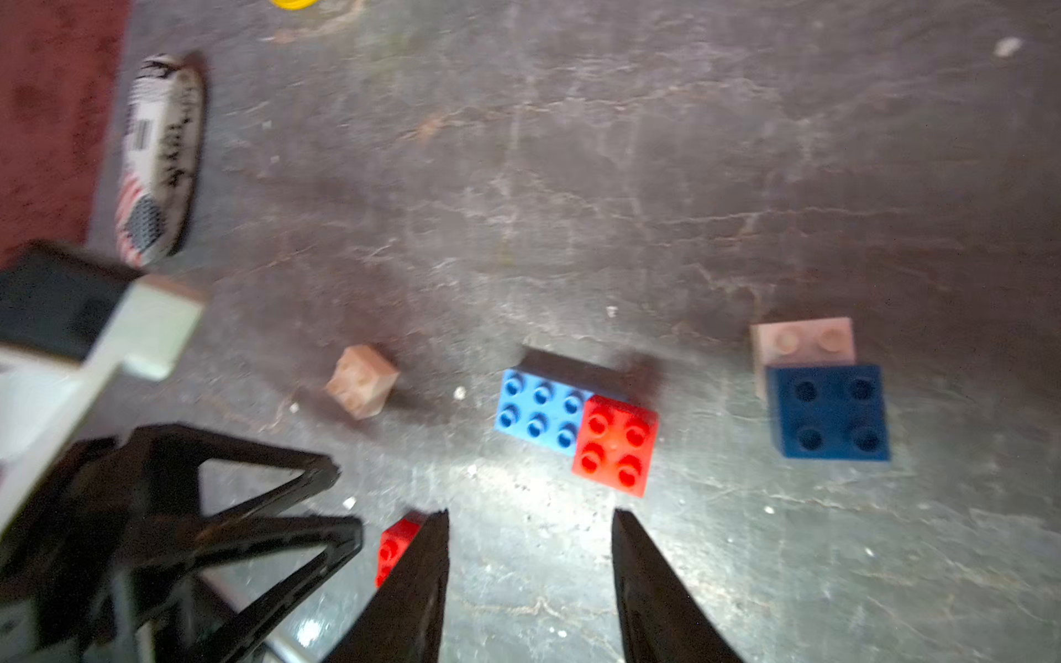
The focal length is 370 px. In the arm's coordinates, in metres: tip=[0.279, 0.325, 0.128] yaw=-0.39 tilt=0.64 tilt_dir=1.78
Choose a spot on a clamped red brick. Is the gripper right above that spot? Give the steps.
Clamped red brick: pixel (616, 433)
Spot straight below the gripper: (591, 459)
Gap right in the image ≈ 0.010 m
Gap up in the image ≈ 0.010 m
Image right, in the arm's axes = (cos(yaw), sin(yaw)) = (cos(-0.39), sin(-0.39)) = (0.925, -0.380)
Image up, in the arm's axes = (-sin(yaw), cos(yaw)) = (0.380, 0.925)
Move = gap right · image right + gap up · image up = 0.010 · (0.925, -0.380) + 0.010 · (0.380, 0.925) = (0.013, 0.005) m
Target = tip + move = (0.279, 0.325) + (0.013, 0.005) = (0.292, 0.330) m
Length of the move = √(0.013² + 0.005²) = 0.014 m
Lined up (within 0.02 m)? 0.014 < 0.02, so yes
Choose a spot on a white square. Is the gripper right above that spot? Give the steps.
White square: pixel (801, 341)
Spot straight below the gripper: (591, 459)
Gap right in the image ≈ 0.082 m
Gap up in the image ≈ 0.048 m
Image right, in the arm's axes = (cos(yaw), sin(yaw)) = (cos(-0.39), sin(-0.39)) = (0.925, -0.380)
Image up, in the arm's axes = (-sin(yaw), cos(yaw)) = (0.380, 0.925)
Move = gap right · image right + gap up · image up = 0.082 · (0.925, -0.380) + 0.048 · (0.380, 0.925) = (0.094, 0.013) m
Target = tip + move = (0.279, 0.325) + (0.094, 0.013) = (0.373, 0.338) m
Length of the move = √(0.094² + 0.013²) = 0.095 m
Lined up (within 0.02 m)? 0.095 ≥ 0.02, so no
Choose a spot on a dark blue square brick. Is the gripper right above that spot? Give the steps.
Dark blue square brick: pixel (826, 401)
Spot straight below the gripper: (591, 459)
Gap right in the image ≈ 0.085 m
Gap up in the image ≈ 0.026 m
Image right, in the arm's axes = (cos(yaw), sin(yaw)) = (cos(-0.39), sin(-0.39)) = (0.925, -0.380)
Image up, in the arm's axes = (-sin(yaw), cos(yaw)) = (0.380, 0.925)
Move = gap right · image right + gap up · image up = 0.085 · (0.925, -0.380) + 0.026 · (0.380, 0.925) = (0.089, -0.008) m
Target = tip + move = (0.279, 0.325) + (0.089, -0.008) = (0.368, 0.317) m
Length of the move = √(0.089² + (-0.008)²) = 0.089 m
Lined up (within 0.02 m)? 0.089 ≥ 0.02, so no
